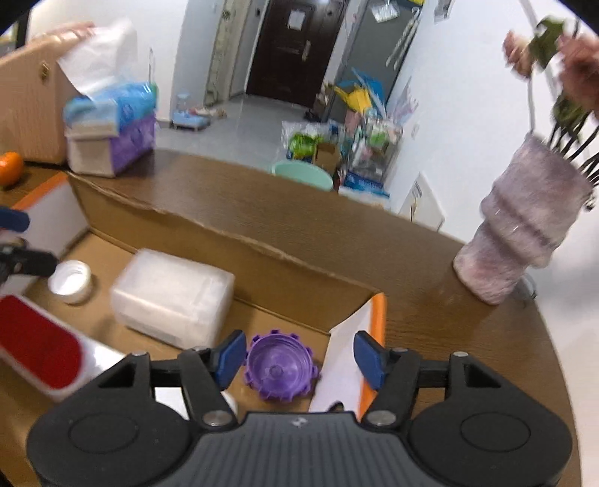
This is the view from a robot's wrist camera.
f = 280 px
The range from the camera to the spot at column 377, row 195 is 1614mm.
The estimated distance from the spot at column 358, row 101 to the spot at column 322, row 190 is 2076mm.
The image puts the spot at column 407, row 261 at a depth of 358mm.
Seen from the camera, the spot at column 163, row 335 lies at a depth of 175mm.
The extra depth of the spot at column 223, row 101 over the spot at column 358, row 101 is 1422mm.
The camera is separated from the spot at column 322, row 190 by 442mm.
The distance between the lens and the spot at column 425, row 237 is 420mm.
